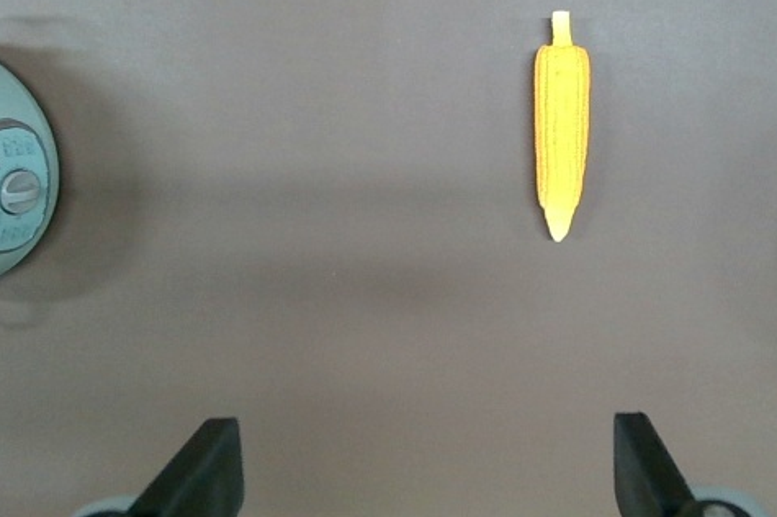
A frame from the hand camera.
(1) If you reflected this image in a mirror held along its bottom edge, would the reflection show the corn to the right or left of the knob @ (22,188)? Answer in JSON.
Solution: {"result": "right"}
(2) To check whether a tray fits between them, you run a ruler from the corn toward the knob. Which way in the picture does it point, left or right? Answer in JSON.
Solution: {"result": "left"}
